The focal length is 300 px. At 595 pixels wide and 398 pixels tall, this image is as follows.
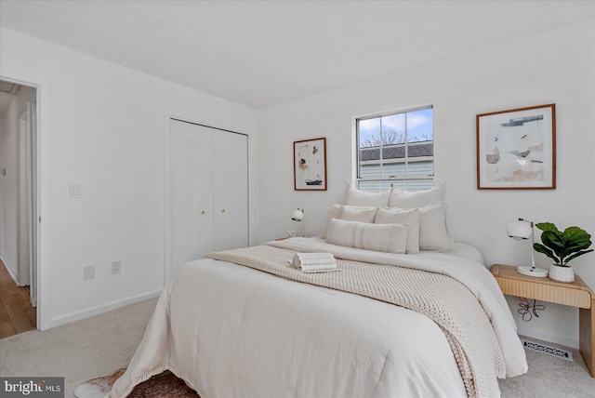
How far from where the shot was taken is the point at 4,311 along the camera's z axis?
297 cm

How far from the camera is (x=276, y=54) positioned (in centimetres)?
279

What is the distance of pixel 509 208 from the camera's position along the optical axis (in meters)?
2.58

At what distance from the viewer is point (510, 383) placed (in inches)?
72.6

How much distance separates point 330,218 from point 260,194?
1.83 metres

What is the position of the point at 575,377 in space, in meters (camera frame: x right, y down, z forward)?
(1.74, 1.12, 1.91)

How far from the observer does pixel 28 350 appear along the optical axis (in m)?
2.22

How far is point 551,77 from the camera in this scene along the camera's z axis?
7.88 ft

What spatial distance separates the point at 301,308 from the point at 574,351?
7.51ft

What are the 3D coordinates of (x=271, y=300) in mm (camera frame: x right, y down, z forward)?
(-128, 493, 1473)

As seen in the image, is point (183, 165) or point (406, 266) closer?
point (406, 266)

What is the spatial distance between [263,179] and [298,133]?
910 mm

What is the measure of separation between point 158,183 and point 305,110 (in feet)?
6.67

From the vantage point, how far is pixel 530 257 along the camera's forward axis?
2.47m

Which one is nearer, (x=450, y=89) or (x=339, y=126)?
(x=450, y=89)

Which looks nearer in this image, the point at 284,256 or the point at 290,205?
the point at 284,256

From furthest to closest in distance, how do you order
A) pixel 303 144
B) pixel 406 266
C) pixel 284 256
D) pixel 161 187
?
pixel 303 144
pixel 161 187
pixel 284 256
pixel 406 266

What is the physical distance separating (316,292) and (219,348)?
23.0 inches

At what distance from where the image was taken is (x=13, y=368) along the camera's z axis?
1987mm

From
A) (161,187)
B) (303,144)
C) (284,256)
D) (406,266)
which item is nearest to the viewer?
(406,266)

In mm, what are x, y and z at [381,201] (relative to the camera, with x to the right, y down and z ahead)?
(824, 23, 2977)

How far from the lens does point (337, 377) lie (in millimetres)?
1140

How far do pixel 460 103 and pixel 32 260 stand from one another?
4.48 m
